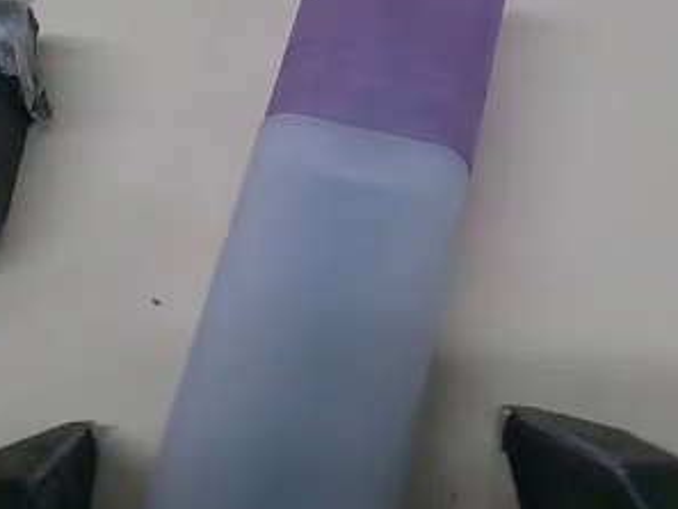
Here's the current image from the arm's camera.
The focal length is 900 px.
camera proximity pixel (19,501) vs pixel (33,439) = Pixel (19,501).
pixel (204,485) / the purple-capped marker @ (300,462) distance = 0.01 metres.
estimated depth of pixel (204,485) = 0.09 metres.
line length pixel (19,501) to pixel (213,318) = 0.04 metres.
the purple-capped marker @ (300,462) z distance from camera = 0.09 metres.
